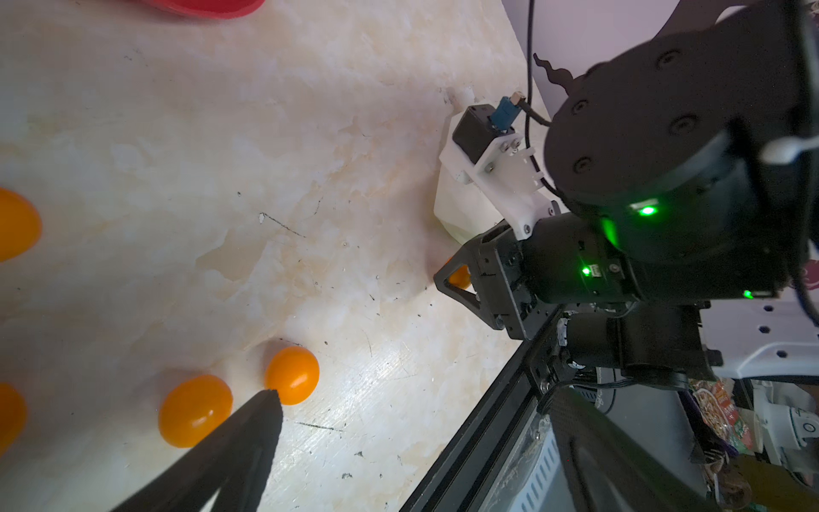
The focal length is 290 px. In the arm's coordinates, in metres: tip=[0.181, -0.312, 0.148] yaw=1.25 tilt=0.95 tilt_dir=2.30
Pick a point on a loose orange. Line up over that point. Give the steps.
Loose orange: at (293, 374)
Spot straight below the gripper: (310, 378)
Offset right in the picture ≈ -0.009 m
Offset up in the picture ≈ 0.003 m
Picture right, in the arm's axes = (cos(yaw), sin(yaw)) = (cos(1.25), sin(1.25)) = (0.315, 0.949)
Picture up, in the arm's axes = (-sin(yaw), cos(yaw)) = (-0.949, 0.315)
Move = offset right × picture right + offset up × picture up = -0.009 × (0.315, 0.949) + 0.003 × (-0.949, 0.315) = (-0.006, -0.008) m
Goal = tip + move = (0.181, -0.312) + (-0.006, -0.008) = (0.175, -0.320) m
Length of the move = √((-0.006)² + (-0.008)²) = 0.010 m
Lined up before the move (within 0.02 m)? 0.010 < 0.02, so yes
